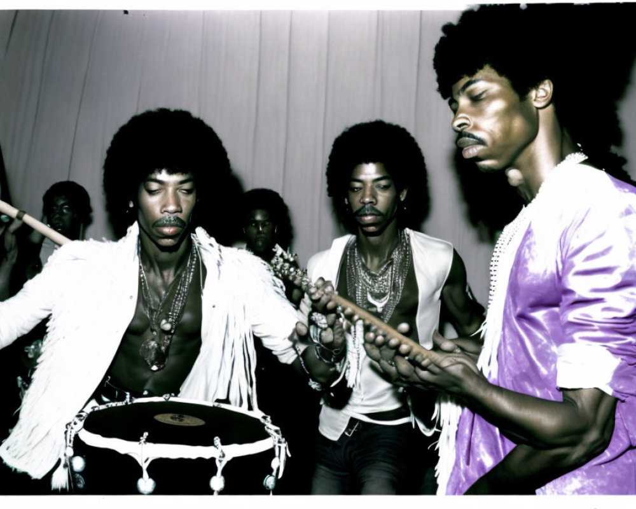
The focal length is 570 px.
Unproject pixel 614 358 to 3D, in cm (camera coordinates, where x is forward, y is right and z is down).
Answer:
(141, 73, 26)

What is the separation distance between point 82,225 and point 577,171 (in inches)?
185

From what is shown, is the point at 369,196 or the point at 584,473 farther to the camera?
the point at 369,196

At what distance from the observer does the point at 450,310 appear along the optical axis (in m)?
3.55

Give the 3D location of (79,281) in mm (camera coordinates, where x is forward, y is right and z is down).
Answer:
(2857, -1194, 135)

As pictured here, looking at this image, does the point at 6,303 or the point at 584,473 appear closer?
the point at 584,473

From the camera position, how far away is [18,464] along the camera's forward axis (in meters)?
2.56

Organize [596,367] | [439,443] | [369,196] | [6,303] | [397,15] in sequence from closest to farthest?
[596,367]
[439,443]
[6,303]
[369,196]
[397,15]

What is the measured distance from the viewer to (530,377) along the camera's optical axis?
1.65 m

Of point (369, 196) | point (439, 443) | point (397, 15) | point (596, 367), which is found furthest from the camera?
point (397, 15)

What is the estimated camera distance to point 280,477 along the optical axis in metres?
2.03

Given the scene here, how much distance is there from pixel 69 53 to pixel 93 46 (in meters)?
0.25

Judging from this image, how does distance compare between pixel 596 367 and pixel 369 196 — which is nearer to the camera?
pixel 596 367

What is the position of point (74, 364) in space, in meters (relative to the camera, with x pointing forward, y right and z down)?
(2.68, -1.14, 0.52)

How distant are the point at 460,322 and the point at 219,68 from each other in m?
3.29

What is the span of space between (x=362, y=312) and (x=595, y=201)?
0.76 m

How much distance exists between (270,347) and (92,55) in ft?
12.7

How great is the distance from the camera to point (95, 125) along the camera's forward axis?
17.7 ft

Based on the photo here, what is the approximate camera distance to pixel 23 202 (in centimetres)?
550

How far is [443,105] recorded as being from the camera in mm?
5000

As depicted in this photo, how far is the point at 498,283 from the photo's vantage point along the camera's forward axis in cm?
184

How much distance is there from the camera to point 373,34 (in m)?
5.07

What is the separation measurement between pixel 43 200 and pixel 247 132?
190cm
